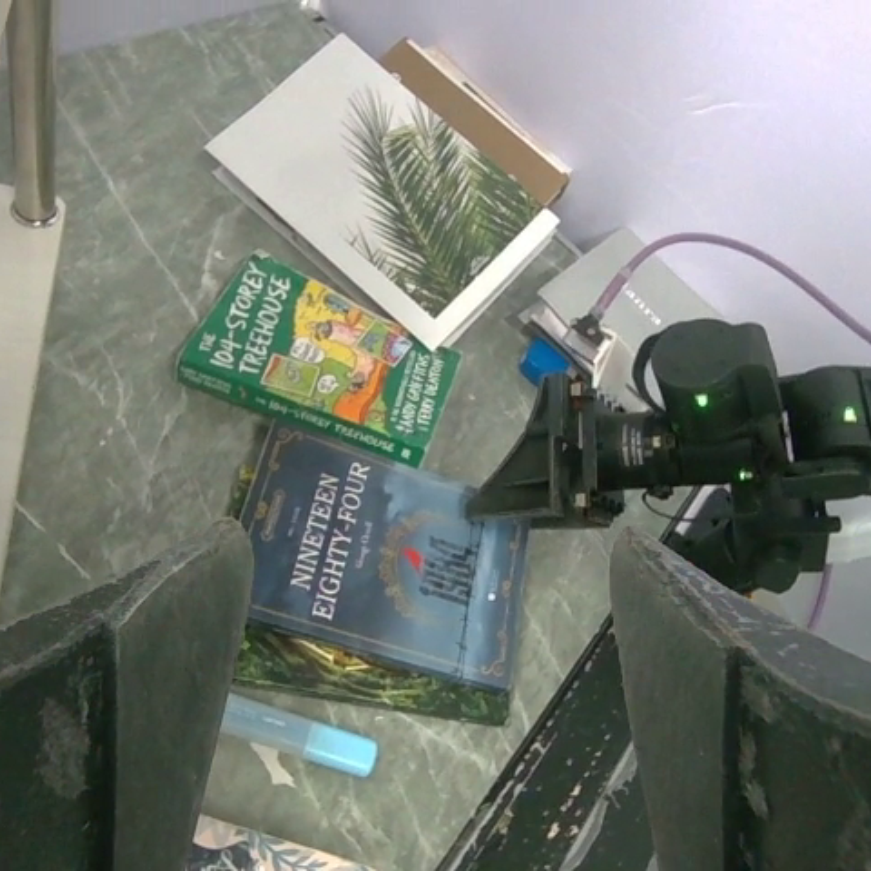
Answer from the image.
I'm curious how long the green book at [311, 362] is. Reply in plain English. The real-world length of the green book at [311, 362] comes to approximately 0.19 m.
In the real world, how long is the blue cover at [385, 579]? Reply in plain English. Along its longest axis, the blue cover at [385, 579] measures 0.21 m.
